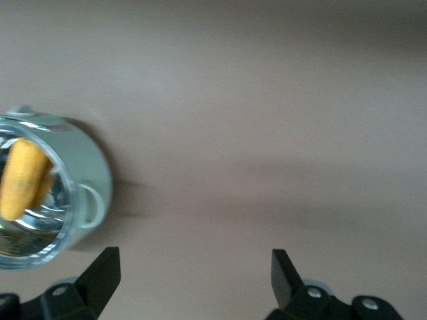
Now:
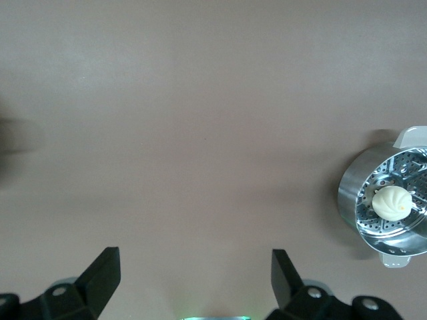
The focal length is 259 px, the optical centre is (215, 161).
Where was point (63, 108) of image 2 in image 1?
[197, 178]
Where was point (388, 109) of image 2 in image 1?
out of view
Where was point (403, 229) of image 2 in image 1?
out of view
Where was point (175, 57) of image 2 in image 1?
[329, 145]
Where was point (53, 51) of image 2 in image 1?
[200, 121]
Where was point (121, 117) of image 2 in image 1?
[256, 197]
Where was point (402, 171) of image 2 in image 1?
out of view
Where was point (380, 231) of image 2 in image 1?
out of view
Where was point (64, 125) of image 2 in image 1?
[193, 195]
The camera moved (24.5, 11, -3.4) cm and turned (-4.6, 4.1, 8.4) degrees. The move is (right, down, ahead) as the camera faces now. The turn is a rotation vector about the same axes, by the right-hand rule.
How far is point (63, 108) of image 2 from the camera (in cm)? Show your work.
Same point in image 1: (197, 178)
Lens distortion: small
Without the rotation = (197, 178) rotated by (4.6, -4.1, -8.4) degrees = (180, 161)
Disparity in x = 180 - 63 = 117 px
Pixels from centre = 180 - 215 = -35 px
Depth = (focal length × move right - pixels from centre × move ahead) / disparity = (259 × 24.5 - (-35) × (-3.4)) / 117 = (6345.5 - 119) / 117 = 6226.5 / 117 = 53.2 cm
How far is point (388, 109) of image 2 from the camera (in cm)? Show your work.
Same point in image 1: out of view, so can't triangulate
Depth by eye ≈ 54.3 cm
